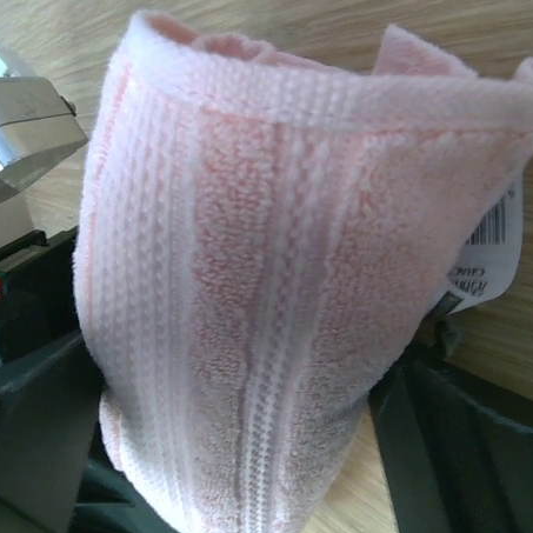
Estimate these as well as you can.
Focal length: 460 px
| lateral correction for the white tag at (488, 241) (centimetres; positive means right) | 6.2 |
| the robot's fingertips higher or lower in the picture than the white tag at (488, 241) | lower |
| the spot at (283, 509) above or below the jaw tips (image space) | below |
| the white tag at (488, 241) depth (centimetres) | 10.8 |
